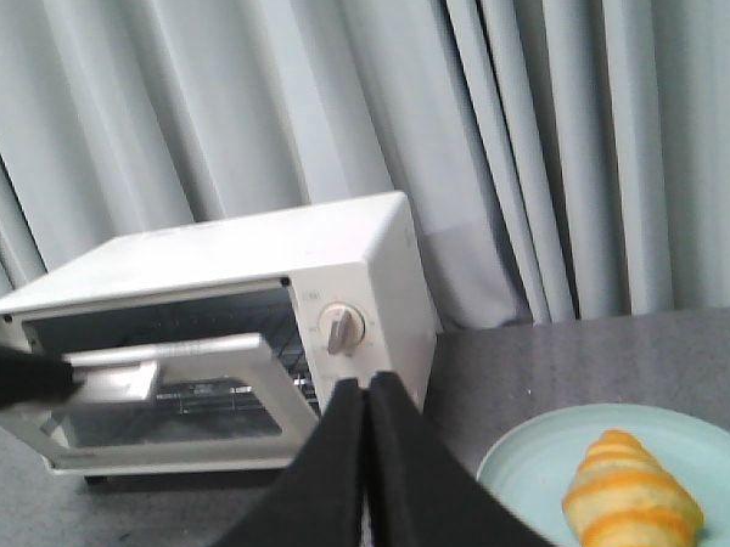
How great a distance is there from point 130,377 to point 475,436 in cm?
30.4

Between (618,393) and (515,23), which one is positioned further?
(515,23)

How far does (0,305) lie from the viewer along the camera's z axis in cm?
55.0

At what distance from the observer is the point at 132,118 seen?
0.764 m

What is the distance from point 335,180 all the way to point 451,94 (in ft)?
0.565

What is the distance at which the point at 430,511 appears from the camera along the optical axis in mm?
70

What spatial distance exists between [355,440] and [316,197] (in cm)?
67.8

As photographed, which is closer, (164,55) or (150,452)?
(150,452)

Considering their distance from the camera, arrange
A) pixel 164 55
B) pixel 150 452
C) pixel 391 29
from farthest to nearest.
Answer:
1. pixel 164 55
2. pixel 391 29
3. pixel 150 452

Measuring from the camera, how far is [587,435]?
1.663 feet

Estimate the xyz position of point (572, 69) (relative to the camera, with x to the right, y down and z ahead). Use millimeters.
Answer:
(219, -215, 626)

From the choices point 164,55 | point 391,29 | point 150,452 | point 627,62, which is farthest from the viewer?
point 164,55

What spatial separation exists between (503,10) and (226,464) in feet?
1.720

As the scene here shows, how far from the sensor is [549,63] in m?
0.640

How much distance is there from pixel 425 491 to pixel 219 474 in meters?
0.555

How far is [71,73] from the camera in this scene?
777 millimetres

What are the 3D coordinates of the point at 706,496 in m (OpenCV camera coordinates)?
(0.238, 0.155, 0.421)

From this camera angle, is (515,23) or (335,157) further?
(335,157)

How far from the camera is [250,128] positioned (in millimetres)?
749

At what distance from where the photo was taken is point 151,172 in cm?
78.5

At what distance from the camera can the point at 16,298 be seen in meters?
0.561

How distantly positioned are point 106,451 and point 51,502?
3.79 inches

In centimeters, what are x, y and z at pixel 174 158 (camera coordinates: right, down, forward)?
(-26.0, -15.7, 81.4)
